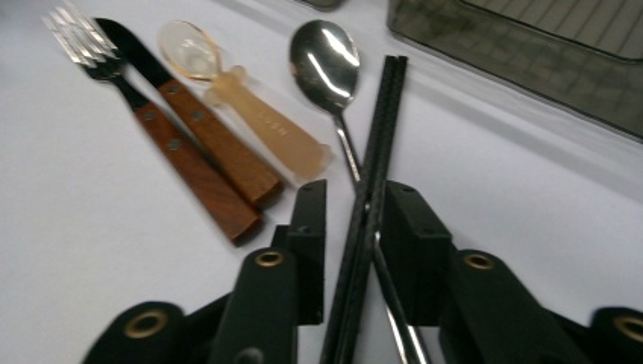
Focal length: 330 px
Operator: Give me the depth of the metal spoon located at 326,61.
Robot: about 0.171 metres
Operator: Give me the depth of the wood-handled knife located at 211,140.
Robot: about 0.153 metres
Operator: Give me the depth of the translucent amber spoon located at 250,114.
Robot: about 0.157 metres
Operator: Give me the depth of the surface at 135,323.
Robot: about 0.058 metres
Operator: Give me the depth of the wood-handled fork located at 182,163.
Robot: about 0.150 metres
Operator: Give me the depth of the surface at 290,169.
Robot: about 0.145 metres
